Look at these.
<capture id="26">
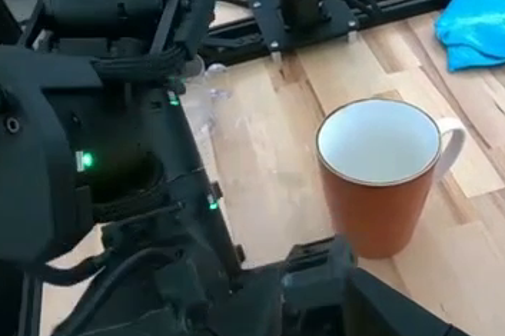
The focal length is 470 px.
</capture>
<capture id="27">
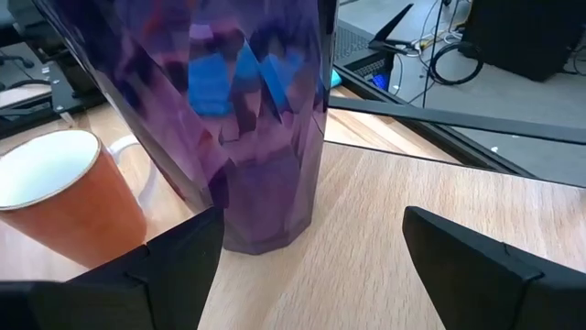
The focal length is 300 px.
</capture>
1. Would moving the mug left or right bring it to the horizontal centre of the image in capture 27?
right
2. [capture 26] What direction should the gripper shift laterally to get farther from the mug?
left
